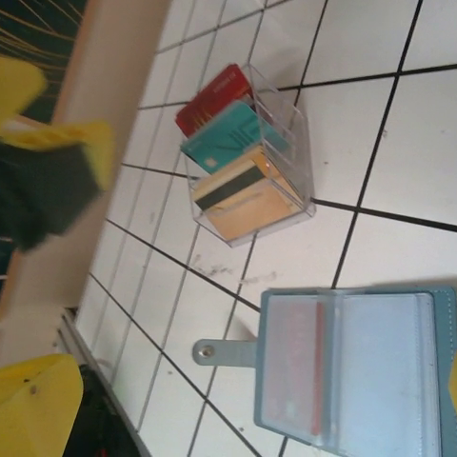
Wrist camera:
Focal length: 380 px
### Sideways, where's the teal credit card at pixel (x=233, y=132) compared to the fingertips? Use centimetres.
left: 2.1 centimetres

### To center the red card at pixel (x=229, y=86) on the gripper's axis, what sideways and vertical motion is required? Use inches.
left: 0.9 inches / up: 1.7 inches

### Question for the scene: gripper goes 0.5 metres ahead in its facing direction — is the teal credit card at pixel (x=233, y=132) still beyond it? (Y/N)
N

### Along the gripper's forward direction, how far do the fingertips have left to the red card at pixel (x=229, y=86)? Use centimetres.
25.3 centimetres

